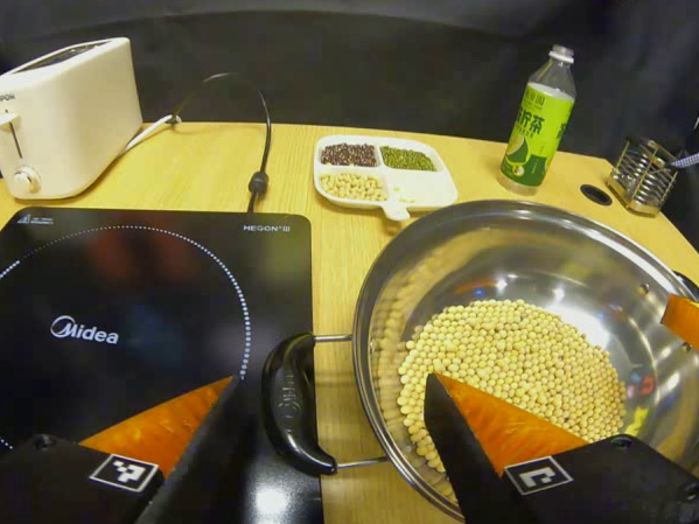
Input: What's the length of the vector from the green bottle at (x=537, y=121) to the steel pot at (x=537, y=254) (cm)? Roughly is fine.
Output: ~20 cm
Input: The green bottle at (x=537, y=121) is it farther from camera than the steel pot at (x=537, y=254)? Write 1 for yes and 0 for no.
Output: 1
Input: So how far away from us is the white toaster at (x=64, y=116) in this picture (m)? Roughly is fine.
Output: ~0.27 m
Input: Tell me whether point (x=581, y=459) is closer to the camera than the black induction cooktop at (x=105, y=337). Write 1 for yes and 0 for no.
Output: 1
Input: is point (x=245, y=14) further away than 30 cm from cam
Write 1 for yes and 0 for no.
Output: 1
